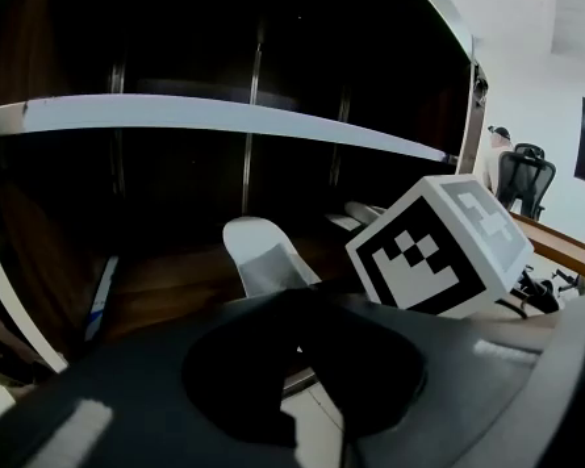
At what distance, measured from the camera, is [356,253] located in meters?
0.121

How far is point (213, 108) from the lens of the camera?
128 millimetres

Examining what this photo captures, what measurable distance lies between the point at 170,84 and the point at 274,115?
43.3cm

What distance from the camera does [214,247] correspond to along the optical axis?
1.555 ft

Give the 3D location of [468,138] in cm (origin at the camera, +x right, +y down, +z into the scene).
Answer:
(56.8, -27.8, 46.1)

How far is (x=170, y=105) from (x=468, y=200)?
200mm

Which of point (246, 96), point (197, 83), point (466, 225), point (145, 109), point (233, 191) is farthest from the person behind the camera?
point (233, 191)

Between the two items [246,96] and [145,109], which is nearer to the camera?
[145,109]

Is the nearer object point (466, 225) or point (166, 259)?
point (466, 225)

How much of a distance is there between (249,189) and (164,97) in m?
0.502

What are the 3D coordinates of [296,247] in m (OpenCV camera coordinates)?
(0.010, 0.036, 0.520)

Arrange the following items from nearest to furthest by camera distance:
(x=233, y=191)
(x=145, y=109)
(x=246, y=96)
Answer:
(x=145, y=109) → (x=246, y=96) → (x=233, y=191)

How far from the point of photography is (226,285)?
14.50 inches

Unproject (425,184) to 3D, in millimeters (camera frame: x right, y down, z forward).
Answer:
(63, -21, 82)

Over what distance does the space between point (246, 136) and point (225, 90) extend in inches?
5.61

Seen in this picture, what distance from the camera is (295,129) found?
0.557ft

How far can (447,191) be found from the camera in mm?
80

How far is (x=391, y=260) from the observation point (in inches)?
3.95

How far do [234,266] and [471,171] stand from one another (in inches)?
31.32

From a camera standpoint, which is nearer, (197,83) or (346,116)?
(197,83)

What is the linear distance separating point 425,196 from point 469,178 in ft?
0.176

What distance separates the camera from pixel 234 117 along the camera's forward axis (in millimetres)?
139

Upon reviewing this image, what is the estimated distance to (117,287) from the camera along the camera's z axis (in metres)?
0.303
